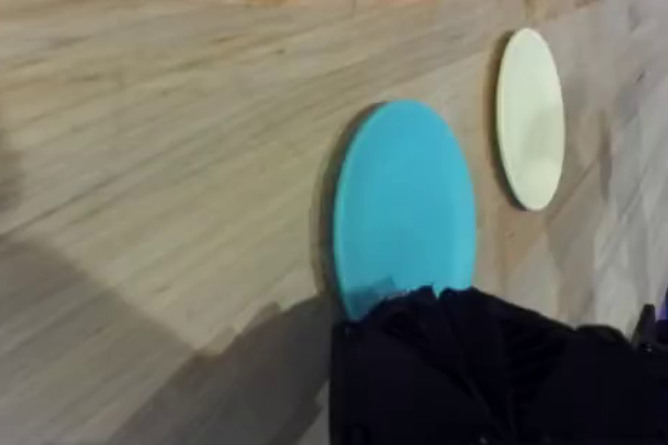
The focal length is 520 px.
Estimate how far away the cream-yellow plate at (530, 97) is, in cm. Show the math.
Physical span ≈ 11.3 cm
Opposite edges: (530, 30), (530, 208)
Span in pixels = 208 - 30 = 178 px
Depth = focal length * physical span / span in pixels = 520 * 11.3 / 178 = 33.0 cm
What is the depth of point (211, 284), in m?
0.157
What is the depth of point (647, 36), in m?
0.663
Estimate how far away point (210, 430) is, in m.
0.158
